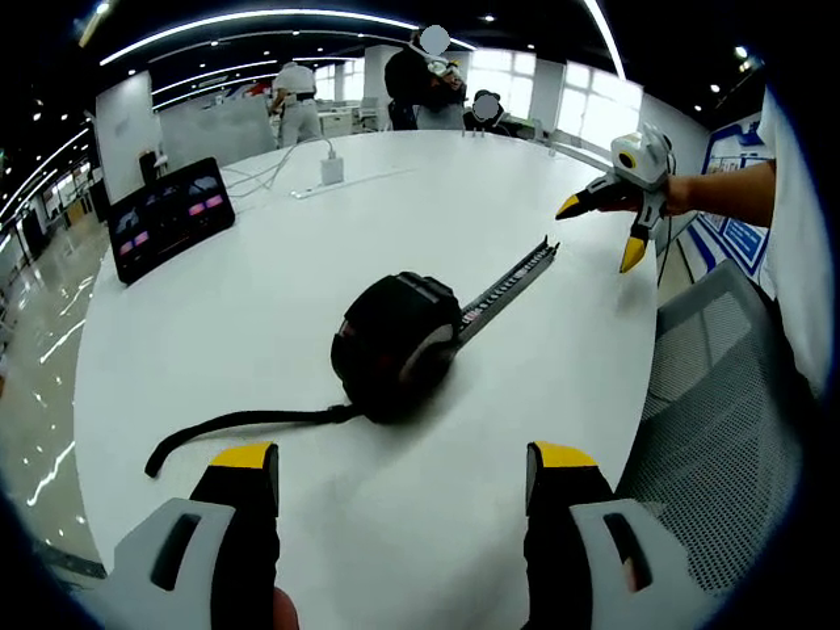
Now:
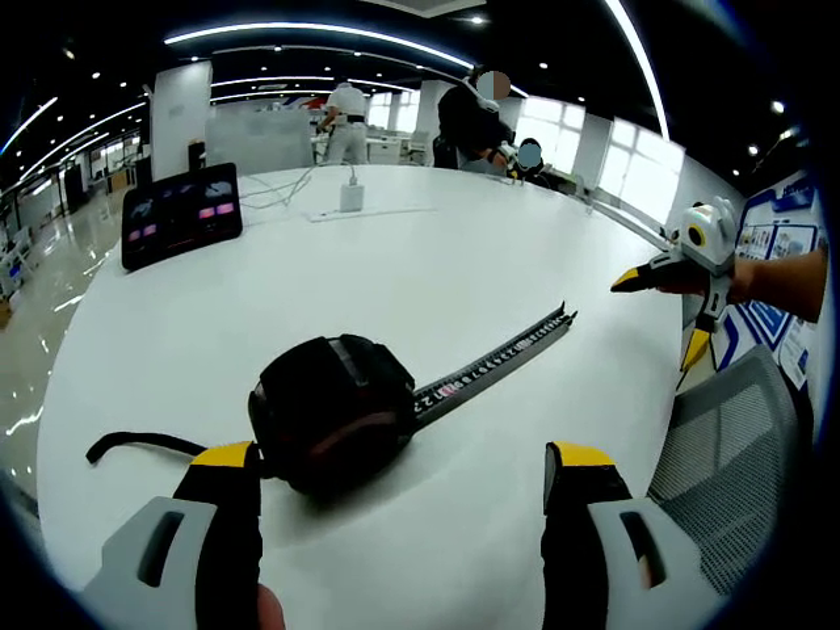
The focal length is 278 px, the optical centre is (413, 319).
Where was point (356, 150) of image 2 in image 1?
[311, 126]
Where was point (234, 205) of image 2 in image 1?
[222, 196]
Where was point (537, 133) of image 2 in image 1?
[489, 83]
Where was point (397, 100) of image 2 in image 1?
[340, 71]
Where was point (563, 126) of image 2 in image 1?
[515, 74]
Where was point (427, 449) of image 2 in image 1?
[466, 367]
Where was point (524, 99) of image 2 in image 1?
[471, 51]
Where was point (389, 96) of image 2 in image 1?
[332, 68]
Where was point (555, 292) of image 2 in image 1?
[536, 227]
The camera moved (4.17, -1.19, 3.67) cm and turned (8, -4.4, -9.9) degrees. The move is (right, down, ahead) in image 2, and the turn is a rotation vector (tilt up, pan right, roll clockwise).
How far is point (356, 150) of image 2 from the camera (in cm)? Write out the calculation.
Same point in image 1: (311, 126)
Lens distortion: too large to triangulate
Estimated depth ≈ 227.9 cm
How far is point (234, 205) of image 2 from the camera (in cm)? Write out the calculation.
Same point in image 1: (222, 196)
Lens distortion: too large to triangulate
Estimated depth ≈ 36.1 cm
